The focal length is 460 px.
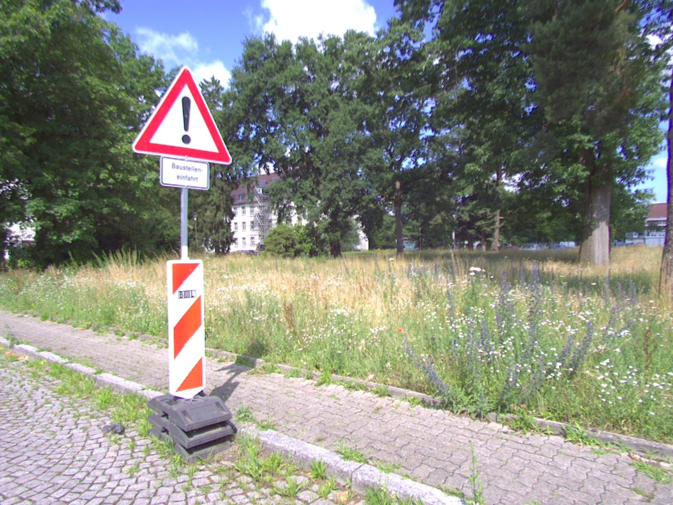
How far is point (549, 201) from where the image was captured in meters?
24.6

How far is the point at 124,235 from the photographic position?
25.9 metres

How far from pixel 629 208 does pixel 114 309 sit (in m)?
24.0

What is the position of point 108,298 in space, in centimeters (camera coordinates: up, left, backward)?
(-88, 452, -897)

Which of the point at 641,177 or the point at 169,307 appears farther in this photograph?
the point at 641,177

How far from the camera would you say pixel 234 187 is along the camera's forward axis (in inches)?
2142

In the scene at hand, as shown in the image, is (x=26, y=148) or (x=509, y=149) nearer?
(x=26, y=148)

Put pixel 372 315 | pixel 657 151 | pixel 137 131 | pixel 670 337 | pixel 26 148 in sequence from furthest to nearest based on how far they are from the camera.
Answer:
pixel 657 151
pixel 26 148
pixel 372 315
pixel 670 337
pixel 137 131

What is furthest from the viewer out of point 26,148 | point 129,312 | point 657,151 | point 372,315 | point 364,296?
point 657,151

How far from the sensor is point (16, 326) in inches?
352

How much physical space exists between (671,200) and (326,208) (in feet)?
97.2

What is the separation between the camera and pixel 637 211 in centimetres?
2313

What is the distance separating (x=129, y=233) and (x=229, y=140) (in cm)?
2601

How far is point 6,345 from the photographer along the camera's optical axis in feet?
23.9

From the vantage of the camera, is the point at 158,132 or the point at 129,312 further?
the point at 129,312

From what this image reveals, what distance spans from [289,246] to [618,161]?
1000 inches

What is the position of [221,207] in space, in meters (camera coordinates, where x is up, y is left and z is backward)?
(5.86, 15.49, -61.24)

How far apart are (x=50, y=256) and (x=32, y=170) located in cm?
357

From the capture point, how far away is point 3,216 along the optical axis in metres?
17.5

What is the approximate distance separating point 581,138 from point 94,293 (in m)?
20.9

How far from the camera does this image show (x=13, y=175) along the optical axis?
1863 cm

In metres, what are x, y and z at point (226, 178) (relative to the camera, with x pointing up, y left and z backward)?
(8.43, 12.95, -53.33)

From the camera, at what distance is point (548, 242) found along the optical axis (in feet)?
256
